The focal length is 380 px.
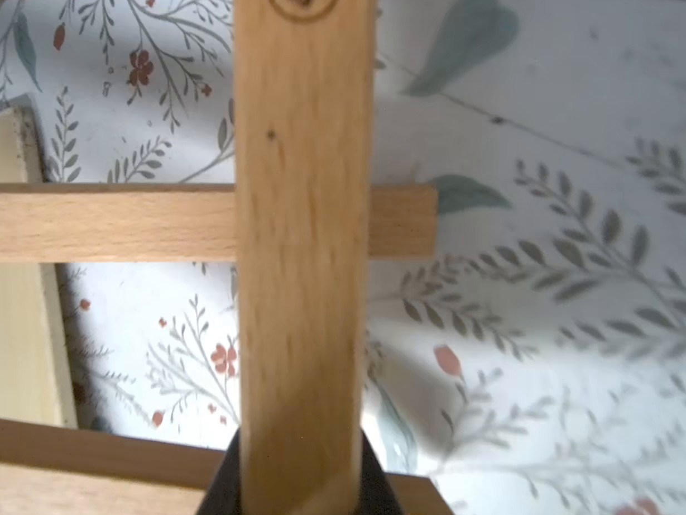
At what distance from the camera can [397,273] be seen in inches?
4.87

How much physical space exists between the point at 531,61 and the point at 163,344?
16.2cm

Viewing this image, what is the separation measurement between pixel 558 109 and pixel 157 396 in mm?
180

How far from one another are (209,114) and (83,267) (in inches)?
3.72

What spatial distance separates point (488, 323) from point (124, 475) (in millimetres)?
106

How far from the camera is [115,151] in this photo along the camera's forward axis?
0.480 ft

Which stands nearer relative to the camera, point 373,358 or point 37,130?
point 373,358

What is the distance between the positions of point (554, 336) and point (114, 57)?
0.180m

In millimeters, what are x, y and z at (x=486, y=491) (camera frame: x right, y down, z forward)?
(45, 69, 129)

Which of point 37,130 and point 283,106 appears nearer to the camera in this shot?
point 283,106

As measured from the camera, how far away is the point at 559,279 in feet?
0.366

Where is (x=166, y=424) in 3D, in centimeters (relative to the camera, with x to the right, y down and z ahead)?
(-8.1, 7.0, 16.6)

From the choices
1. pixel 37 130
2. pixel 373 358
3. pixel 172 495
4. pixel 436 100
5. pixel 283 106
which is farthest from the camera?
pixel 37 130

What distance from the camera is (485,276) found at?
11.7 centimetres

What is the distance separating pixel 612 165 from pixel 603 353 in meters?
0.047

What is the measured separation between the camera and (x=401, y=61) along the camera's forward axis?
0.364ft

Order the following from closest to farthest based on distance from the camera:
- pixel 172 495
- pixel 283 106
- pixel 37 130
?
pixel 283 106
pixel 172 495
pixel 37 130

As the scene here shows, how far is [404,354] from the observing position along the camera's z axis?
0.128 meters

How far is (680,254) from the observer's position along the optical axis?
0.338 ft

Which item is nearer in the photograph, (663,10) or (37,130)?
(663,10)

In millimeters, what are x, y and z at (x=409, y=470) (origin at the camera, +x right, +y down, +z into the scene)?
(22, 67, 136)

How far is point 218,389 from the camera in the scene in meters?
0.154

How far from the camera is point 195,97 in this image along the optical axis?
5.18 inches
